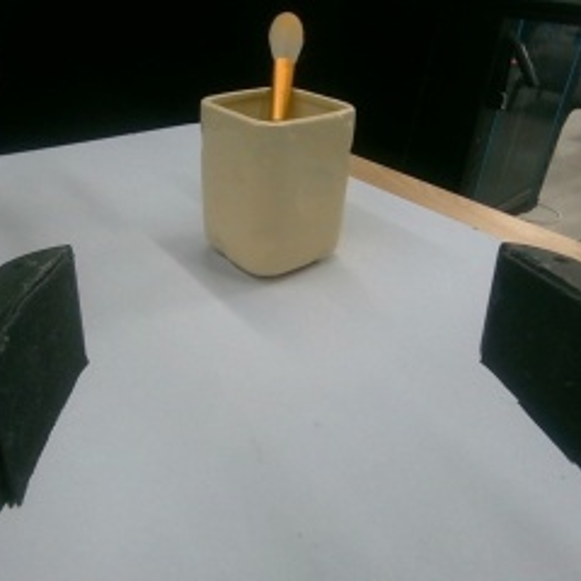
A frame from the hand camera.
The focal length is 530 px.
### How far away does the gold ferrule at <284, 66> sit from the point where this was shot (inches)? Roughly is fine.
About 15 inches from the camera.

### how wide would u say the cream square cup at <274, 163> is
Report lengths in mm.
Best guess: 100 millimetres.

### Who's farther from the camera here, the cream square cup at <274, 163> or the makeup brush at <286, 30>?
The makeup brush is further away.

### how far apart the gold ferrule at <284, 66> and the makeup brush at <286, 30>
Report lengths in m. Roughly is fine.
About 0.03 metres.

